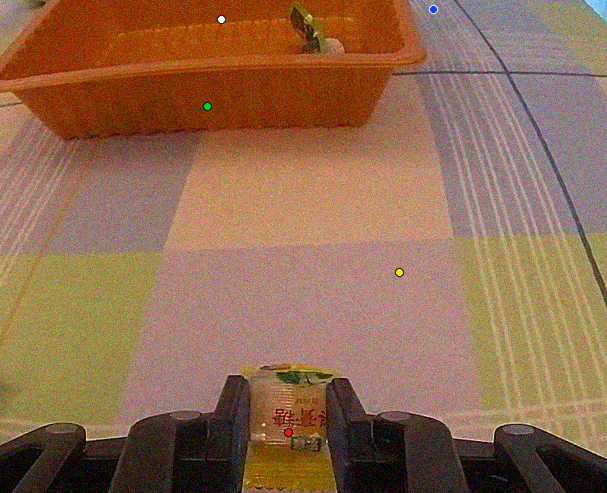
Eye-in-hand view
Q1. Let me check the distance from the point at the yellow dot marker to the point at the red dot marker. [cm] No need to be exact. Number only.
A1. 15

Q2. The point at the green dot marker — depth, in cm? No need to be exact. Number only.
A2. 33

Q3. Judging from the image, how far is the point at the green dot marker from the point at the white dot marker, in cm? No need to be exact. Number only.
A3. 17

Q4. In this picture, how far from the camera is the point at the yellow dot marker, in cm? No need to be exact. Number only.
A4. 26

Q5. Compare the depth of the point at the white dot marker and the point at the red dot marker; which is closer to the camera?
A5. point at the red dot marker

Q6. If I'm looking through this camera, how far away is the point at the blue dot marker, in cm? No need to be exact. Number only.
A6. 48

